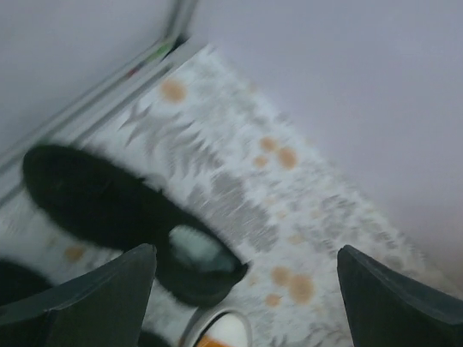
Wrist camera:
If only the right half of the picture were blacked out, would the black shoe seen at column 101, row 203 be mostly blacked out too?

no

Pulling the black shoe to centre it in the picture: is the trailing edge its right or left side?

left

